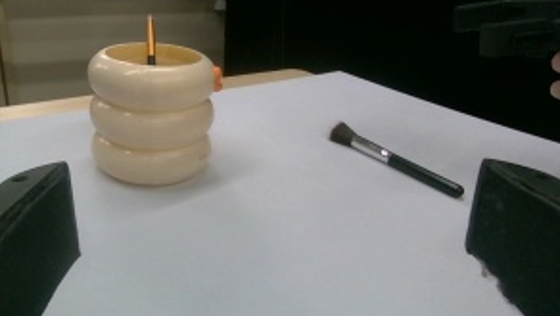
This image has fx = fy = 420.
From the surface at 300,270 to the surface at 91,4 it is 150cm.
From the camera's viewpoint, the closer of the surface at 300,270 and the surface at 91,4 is the surface at 300,270.
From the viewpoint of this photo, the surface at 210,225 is 30cm away.
